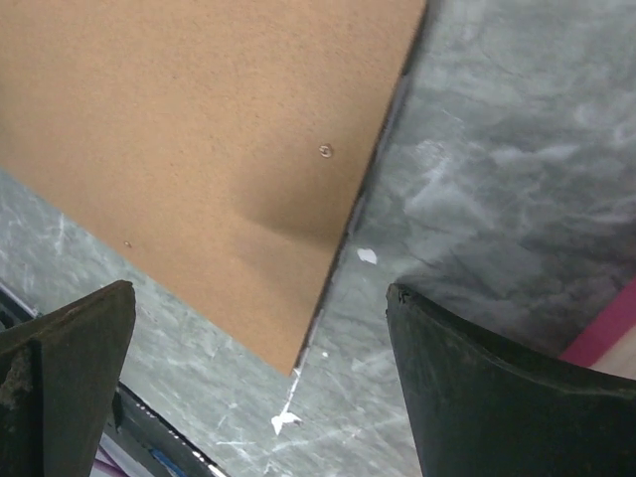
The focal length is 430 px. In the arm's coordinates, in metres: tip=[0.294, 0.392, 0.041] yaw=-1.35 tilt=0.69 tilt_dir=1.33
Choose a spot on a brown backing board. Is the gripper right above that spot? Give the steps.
Brown backing board: at (155, 108)
Going straight down, the gripper lands at: (296, 259)
Offset right in the image ≈ -0.068 m
Offset up in the image ≈ 0.046 m
Image right, in the arm's axes = (cos(yaw), sin(yaw)) = (cos(-1.35), sin(-1.35)) = (0.219, -0.976)
Image up, in the arm's axes = (-sin(yaw), cos(yaw)) = (0.976, 0.219)
Move = offset right · image right + offset up · image up = -0.068 · (0.219, -0.976) + 0.046 · (0.976, 0.219) = (0.030, 0.076) m
Goal = tip + move = (0.294, 0.392) + (0.030, 0.076) = (0.324, 0.468) m
Distance to move = √(0.030² + 0.076²) = 0.082 m
Lined up (within 0.02 m)? 0.082 ≥ 0.02, so no
